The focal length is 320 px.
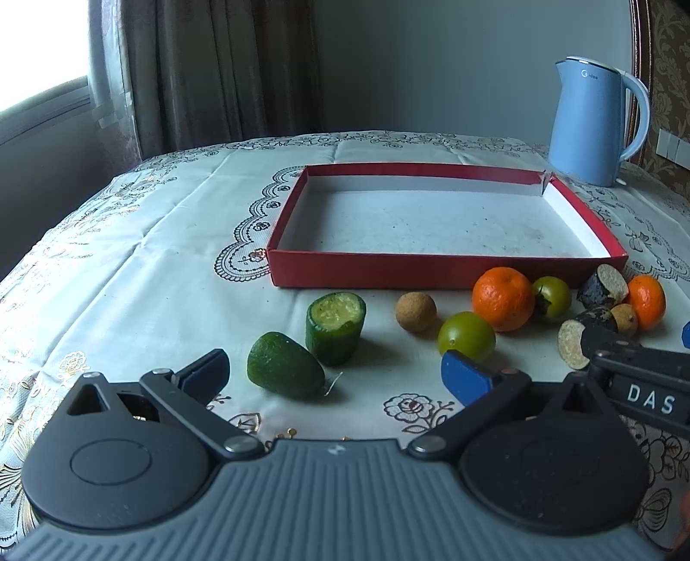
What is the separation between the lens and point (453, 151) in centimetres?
52.5

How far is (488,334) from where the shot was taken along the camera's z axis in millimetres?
163

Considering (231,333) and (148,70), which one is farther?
(148,70)

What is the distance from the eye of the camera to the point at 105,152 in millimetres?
674

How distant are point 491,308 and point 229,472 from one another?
0.585 feet

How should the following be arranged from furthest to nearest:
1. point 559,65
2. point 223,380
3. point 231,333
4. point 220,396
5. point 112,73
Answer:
point 112,73 > point 559,65 > point 231,333 > point 220,396 > point 223,380

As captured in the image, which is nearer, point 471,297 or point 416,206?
point 471,297

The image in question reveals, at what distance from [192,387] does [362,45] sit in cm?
134.5

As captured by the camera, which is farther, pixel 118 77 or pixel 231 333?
pixel 118 77

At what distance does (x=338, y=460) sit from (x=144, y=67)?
90.1 cm

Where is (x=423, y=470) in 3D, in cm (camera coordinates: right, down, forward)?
(1.7, 3.8, 5.2)

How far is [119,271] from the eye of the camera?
11.05 inches

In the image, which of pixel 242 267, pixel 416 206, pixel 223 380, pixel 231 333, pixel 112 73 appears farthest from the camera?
pixel 112 73

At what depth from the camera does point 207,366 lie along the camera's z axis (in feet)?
0.382

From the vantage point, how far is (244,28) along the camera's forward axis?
0.775 m

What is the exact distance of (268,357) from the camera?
0.524 ft

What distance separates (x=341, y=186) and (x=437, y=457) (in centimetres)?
35.1

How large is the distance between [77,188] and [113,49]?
0.388 m

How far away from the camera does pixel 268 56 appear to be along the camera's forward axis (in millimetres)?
1011

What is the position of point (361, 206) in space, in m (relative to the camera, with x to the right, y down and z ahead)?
(0.027, -0.073, 0.343)

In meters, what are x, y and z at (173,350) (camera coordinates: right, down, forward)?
(-0.112, 0.053, 0.198)

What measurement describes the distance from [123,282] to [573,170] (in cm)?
69.1

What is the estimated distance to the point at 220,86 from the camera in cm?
80.5
